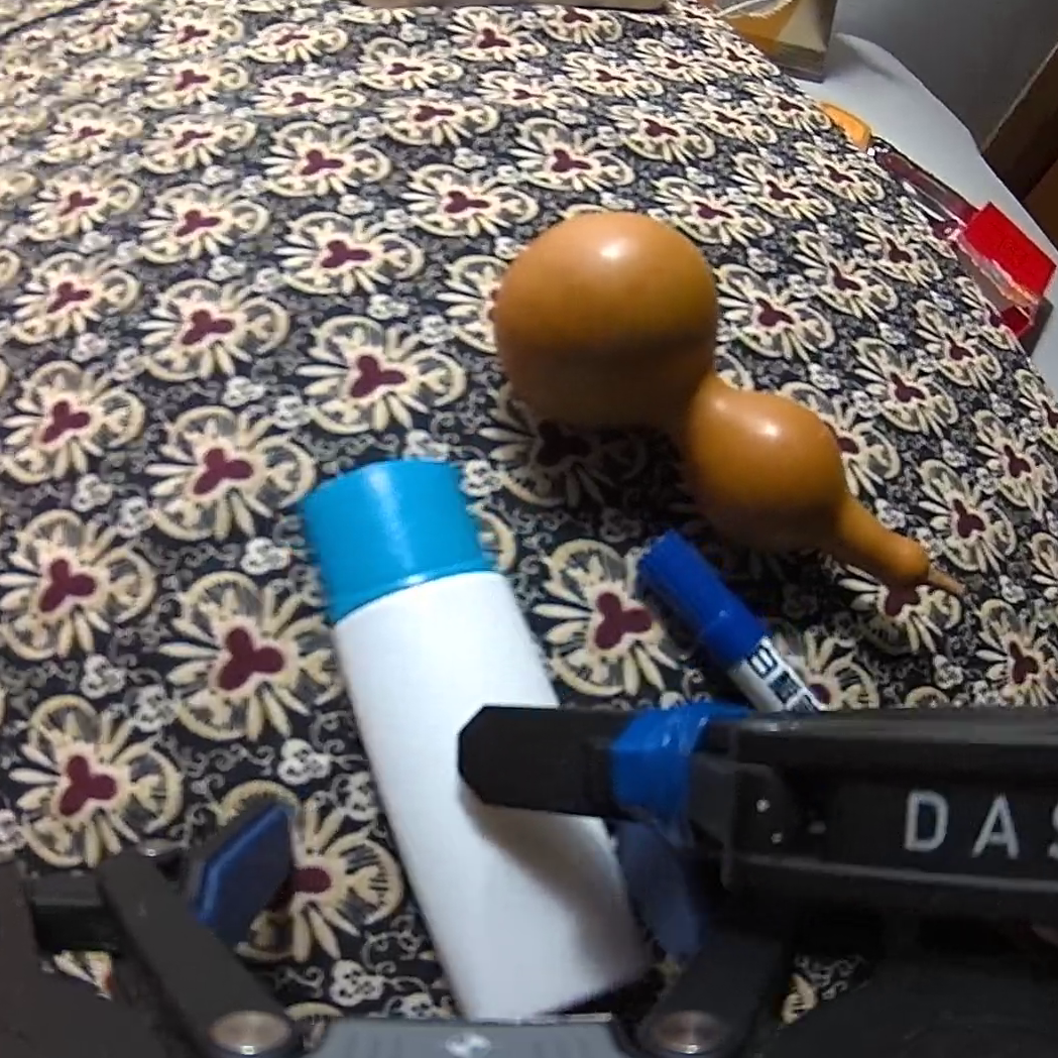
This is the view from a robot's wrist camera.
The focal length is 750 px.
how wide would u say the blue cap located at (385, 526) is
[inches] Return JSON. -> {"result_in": 1.4}
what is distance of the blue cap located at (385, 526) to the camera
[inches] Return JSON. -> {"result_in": 6.2}
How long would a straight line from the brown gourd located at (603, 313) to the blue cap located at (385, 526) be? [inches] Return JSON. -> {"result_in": 2.6}
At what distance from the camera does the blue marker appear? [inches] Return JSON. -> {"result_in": 6.9}
